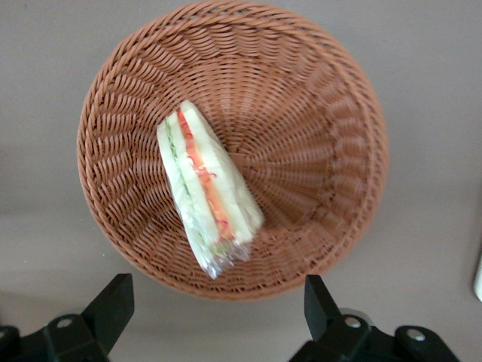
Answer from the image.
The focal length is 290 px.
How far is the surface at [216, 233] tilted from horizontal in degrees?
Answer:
37 deg.
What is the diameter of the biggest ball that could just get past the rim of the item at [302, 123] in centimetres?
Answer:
27.3 cm.
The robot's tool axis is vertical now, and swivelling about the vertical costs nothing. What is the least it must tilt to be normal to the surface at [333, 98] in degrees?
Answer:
59 deg.
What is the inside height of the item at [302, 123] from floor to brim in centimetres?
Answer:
4.5 cm.
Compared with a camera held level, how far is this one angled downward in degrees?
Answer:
71 deg.
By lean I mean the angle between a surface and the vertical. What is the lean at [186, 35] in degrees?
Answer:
24 deg.
